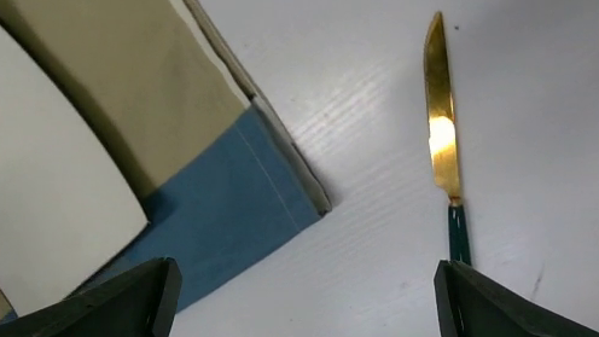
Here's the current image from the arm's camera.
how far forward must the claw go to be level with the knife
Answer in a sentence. Moving straight along its axis, the tool tip reaches the level of the knife after 15.4 centimeters.
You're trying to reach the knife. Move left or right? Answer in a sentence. To center on the knife, the arm must translate right.
